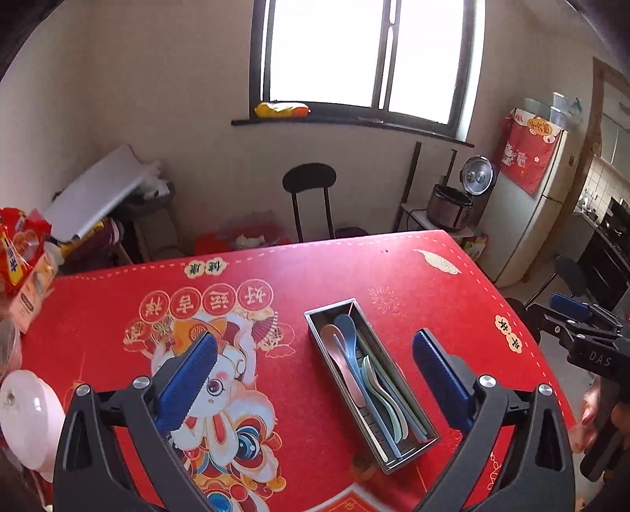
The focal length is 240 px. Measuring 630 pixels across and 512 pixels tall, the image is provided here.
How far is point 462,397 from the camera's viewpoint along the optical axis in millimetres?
65

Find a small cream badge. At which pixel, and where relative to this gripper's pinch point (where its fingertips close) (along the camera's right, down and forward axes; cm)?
(206, 269), offset (-24.0, -1.9, 38.0)

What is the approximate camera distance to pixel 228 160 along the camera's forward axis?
104.5 cm

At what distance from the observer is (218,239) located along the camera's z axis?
119.7cm

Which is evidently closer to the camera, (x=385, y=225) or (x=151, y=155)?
(x=151, y=155)

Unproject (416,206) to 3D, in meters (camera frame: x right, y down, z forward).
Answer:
(0.697, -0.370, 1.497)

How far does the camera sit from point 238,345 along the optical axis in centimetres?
38.3

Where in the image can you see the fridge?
[530,156]

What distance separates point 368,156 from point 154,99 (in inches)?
45.14

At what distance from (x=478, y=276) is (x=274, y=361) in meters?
0.564

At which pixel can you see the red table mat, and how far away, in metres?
[414, 284], 0.522 metres

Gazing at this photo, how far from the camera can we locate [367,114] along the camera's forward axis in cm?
117.8

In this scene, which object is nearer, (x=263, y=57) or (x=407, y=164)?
(x=263, y=57)

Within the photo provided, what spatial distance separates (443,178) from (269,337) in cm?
162.2

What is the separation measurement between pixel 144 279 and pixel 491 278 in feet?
7.074

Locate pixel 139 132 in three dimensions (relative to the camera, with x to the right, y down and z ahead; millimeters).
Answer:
(-813, -609, 802)

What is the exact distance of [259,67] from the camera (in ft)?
2.816

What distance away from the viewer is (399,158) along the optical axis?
128.2 cm

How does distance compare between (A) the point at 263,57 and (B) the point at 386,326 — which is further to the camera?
(A) the point at 263,57

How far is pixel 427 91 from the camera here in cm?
115.8
